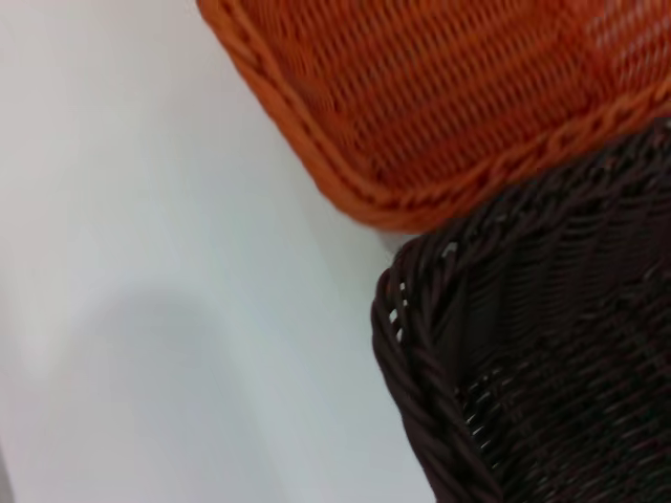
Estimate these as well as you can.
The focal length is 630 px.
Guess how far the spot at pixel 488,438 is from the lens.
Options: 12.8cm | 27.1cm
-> 27.1cm
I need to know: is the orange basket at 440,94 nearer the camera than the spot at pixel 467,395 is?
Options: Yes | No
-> No
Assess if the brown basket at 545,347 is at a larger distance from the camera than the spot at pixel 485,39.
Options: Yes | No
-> No
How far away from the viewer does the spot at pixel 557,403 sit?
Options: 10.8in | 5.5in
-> 10.8in
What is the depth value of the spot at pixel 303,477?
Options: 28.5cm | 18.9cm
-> 28.5cm
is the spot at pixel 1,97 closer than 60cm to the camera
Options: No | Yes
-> Yes
